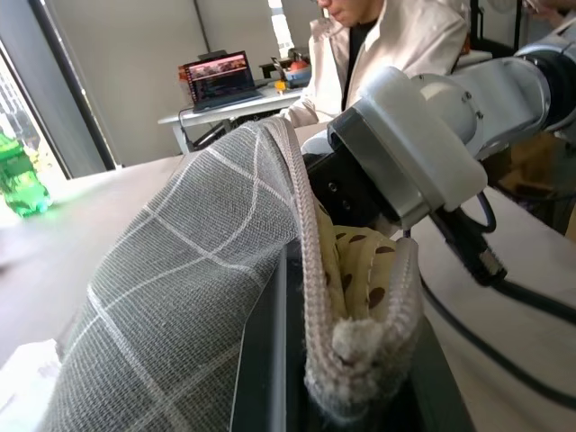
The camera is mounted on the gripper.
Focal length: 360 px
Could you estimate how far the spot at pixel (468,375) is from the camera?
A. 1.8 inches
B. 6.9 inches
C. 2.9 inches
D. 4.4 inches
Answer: B
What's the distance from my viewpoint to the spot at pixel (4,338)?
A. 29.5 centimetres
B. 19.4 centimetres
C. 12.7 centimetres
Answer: A
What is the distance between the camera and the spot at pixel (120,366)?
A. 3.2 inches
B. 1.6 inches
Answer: A
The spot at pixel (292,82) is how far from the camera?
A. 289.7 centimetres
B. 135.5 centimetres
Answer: B
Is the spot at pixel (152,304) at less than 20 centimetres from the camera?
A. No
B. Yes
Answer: B
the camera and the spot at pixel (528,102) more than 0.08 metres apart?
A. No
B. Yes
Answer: B
